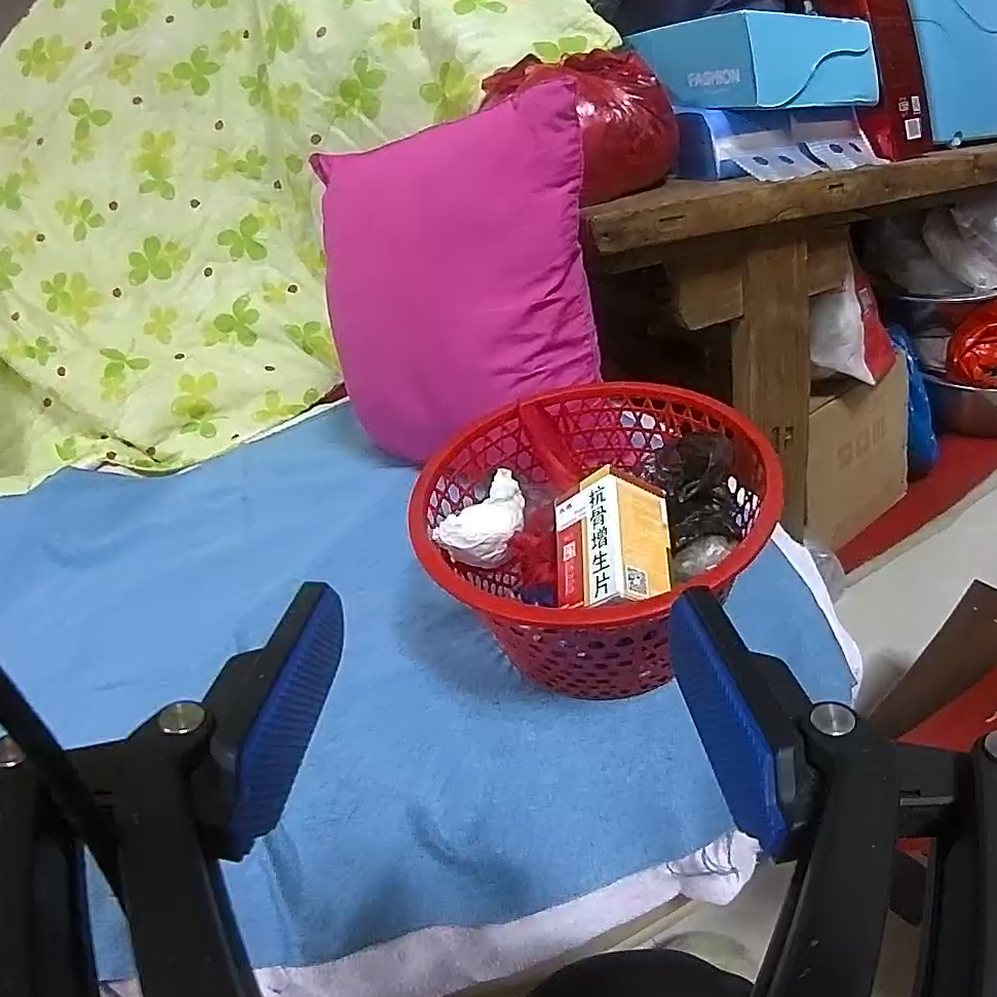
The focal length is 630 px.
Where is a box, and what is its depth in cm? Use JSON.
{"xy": [613, 539], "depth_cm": 32.5}
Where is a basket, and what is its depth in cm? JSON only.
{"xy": [592, 626], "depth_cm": 30.0}
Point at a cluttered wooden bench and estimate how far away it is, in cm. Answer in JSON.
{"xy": [849, 185], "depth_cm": 60.1}
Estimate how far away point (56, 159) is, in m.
0.95
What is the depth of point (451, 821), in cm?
33.8
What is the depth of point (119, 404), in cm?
99.7
